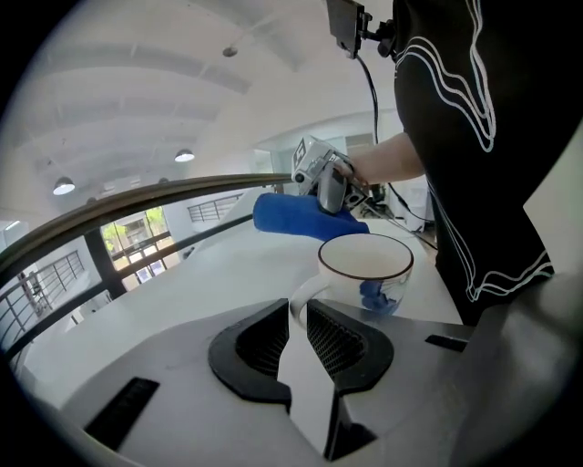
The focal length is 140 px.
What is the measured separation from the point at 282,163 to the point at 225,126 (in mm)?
2496

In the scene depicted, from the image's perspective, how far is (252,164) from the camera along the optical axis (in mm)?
4116

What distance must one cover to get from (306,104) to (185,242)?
356.6 centimetres

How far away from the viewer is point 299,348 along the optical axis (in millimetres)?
125

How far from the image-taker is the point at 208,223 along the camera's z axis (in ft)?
19.280

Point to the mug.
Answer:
(364,275)

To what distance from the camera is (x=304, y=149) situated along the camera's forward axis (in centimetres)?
21.6

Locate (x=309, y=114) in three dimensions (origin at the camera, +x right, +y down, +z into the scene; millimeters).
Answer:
(319, -2636, 2512)

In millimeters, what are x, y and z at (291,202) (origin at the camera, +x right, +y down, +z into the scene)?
(-4, -32, 142)

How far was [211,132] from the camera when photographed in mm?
3751

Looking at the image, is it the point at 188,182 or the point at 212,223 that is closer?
the point at 188,182

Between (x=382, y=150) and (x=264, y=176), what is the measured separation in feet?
2.546

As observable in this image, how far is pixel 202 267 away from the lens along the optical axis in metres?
0.319

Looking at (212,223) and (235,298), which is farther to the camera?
(212,223)

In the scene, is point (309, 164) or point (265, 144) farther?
point (265, 144)

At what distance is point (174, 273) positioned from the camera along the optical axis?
300 millimetres

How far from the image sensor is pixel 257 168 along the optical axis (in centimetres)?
437.2

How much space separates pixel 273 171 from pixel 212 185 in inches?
195.28
